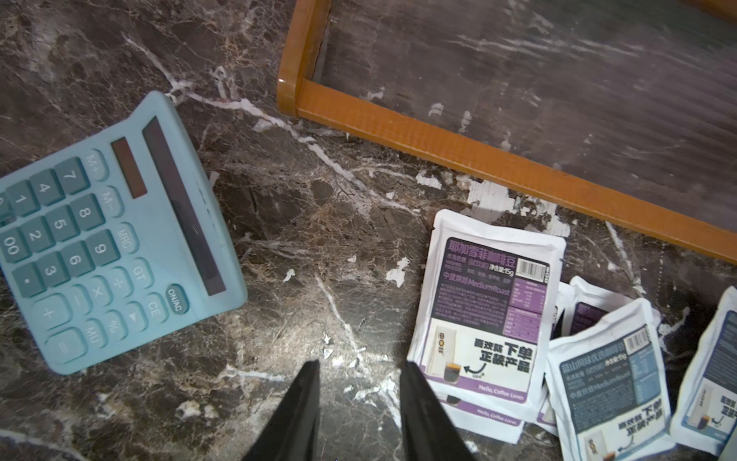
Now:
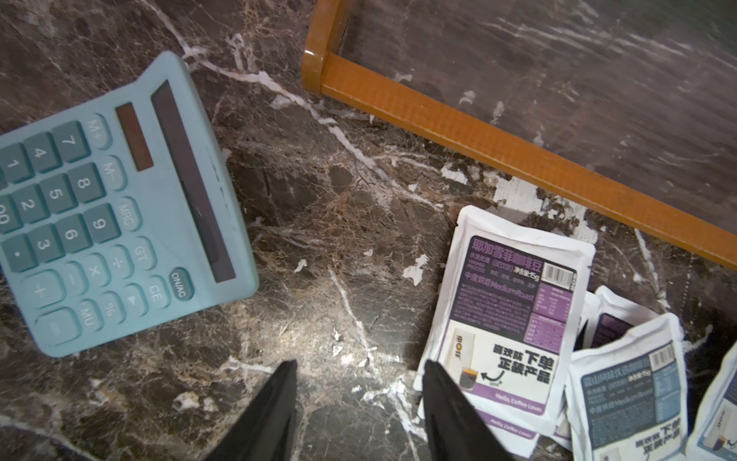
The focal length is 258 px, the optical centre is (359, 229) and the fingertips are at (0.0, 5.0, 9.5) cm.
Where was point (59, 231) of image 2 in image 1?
[64, 257]
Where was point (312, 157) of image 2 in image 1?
[294, 174]
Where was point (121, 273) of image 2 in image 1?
[122, 293]
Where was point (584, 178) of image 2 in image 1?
[549, 177]
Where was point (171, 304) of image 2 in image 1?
[169, 318]
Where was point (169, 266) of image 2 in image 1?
[166, 283]
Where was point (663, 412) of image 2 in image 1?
[643, 394]
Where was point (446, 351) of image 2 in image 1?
[430, 348]
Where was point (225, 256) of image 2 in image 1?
[215, 271]
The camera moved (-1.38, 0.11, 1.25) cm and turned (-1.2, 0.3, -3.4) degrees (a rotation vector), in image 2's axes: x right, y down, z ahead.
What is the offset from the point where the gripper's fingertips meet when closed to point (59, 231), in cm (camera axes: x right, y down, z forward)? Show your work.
Match in image 1: (64, 257)
Lens distortion: small
With the camera's turn undone = (64, 257) rotated by (1.2, -0.3, 3.4) degrees = (60, 234)
Parallax in y = 234 − 231 = 3 px, too small to triangulate
Estimated depth ≈ 13.8 cm
Right of the camera = (x − centre x) × depth / focal length = (59 − 359) × 13.8 / 258 = -16.0 cm
Down from the camera = (y − centre y) × depth / focal length = (231 − 229) × 13.8 / 258 = 0.1 cm
From the fingertips = (right, down, depth) − fingertips = (-16.0, 0.1, 13.8) − (0.0, 5.0, 9.5) = (-16.0, -4.9, 4.3) cm
Between the fingers? no
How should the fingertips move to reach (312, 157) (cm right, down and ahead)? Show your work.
Match in image 1: (294, 174)
Lens distortion: small
With the camera's turn undone = (294, 174) rotated by (1.2, -0.3, 3.4) degrees = (296, 164)
Parallax in x = 296 − 312 = -16 px
Pixels from centre = 296 − 359 = -63 px
Depth = (focal length × move right − pixels from centre × move ahead) / parallax = (258 × (-1.38) − (-63) × 1.25) / (-16) = (-356.04 − (-78.75)) / (-16) = -277.29 / (-16) = 17.3 cm
Right of the camera ≈ -3.2 cm
Down from the camera ≈ -4.5 cm
From the fingertips = (right, down, depth) − fingertips = (-3.2, -4.5, 17.3) − (0.0, 5.0, 9.5) = (-3.2, -9.5, 7.8) cm
Between the fingers? no
